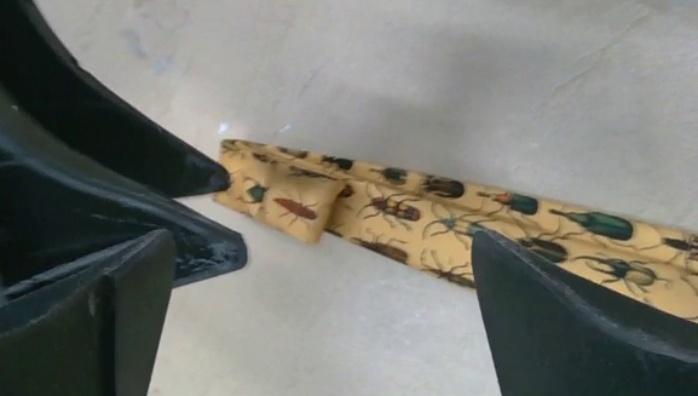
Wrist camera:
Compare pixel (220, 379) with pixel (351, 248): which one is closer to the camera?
pixel (351, 248)
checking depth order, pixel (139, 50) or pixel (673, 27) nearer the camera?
pixel (673, 27)
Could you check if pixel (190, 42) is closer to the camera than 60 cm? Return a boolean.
True
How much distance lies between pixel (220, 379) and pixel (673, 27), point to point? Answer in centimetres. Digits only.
31.8
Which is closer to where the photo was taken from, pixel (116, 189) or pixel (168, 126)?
pixel (116, 189)
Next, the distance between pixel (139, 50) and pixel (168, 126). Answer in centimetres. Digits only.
7.3
